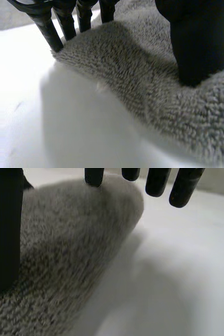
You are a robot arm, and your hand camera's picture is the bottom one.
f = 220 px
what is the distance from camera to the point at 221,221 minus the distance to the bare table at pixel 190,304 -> 18.4 cm
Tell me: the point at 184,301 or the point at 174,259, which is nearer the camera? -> the point at 184,301
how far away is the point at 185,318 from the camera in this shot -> 20.1 cm
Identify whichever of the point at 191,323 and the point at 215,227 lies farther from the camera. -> the point at 215,227
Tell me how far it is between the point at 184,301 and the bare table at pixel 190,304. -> 0.6 cm
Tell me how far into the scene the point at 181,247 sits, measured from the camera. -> 30.7 cm
